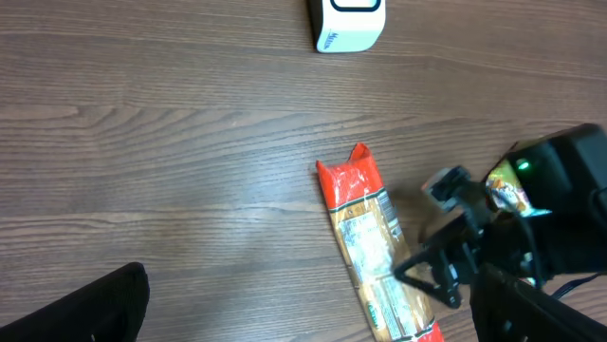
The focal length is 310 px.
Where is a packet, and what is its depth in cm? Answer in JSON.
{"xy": [367, 231], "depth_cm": 39.9}
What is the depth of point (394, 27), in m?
0.483
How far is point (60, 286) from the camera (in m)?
0.321
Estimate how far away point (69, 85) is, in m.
0.353
